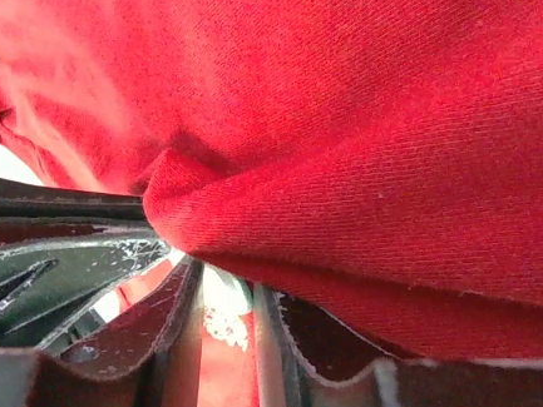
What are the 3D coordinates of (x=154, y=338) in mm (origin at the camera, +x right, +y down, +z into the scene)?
(-19, 22, 81)

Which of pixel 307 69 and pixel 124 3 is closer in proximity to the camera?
pixel 307 69

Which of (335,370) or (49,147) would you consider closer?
(335,370)

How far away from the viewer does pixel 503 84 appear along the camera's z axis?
0.073 meters

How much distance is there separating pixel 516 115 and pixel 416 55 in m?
0.019

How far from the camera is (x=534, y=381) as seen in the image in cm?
3.5

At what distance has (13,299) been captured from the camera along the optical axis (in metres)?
0.138

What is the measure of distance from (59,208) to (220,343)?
0.295ft

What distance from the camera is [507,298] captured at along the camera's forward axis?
9.0 centimetres

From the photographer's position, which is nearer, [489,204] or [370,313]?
[489,204]

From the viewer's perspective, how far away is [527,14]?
0.069 meters

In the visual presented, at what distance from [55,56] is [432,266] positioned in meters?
0.168

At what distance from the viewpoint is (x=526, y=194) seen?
0.080 metres

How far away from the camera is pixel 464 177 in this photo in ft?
0.272

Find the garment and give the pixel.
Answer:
(405, 73)

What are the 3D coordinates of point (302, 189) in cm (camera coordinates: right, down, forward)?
(0.6, -0.3, 10.0)

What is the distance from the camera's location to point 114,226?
146 mm

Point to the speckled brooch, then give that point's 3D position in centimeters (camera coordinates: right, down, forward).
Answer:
(227, 326), at (-1.6, 4.5, 18.1)
